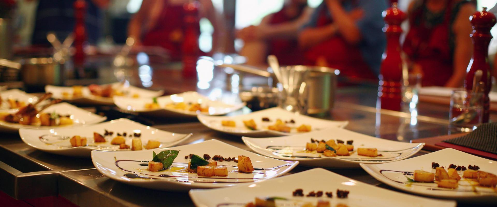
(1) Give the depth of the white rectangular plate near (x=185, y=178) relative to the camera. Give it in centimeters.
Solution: Depth: 101.7 cm.
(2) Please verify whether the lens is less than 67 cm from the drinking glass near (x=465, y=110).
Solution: no
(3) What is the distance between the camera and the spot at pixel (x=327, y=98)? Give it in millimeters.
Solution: 1547 mm, roughly.
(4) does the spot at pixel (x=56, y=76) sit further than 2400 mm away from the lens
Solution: no
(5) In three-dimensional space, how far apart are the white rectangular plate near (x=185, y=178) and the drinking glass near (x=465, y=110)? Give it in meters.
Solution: 0.648 m or so.
